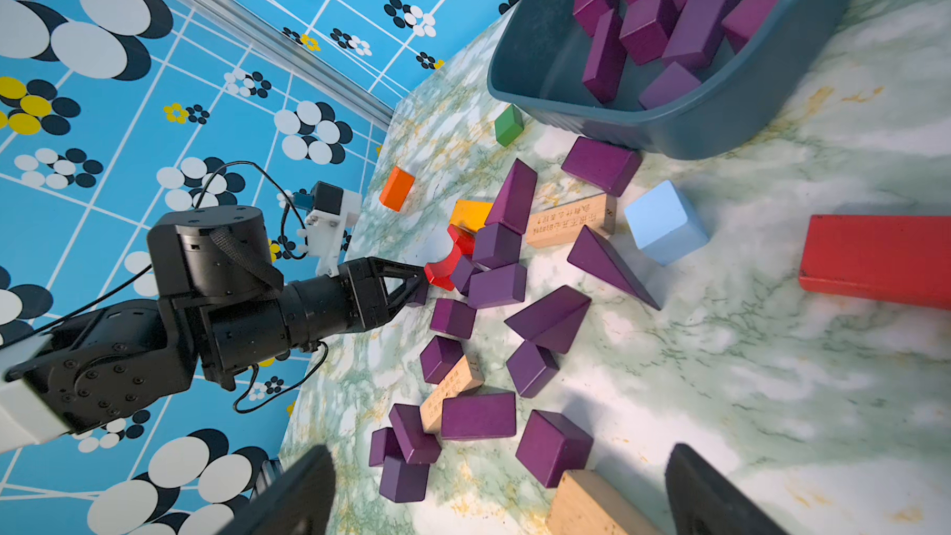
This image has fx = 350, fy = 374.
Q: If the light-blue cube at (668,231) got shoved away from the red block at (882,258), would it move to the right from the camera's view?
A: No.
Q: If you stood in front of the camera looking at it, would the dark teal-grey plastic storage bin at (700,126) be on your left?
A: Yes.
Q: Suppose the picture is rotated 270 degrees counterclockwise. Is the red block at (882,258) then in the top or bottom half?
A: Bottom.
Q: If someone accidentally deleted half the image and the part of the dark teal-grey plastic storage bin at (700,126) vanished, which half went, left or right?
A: Right.
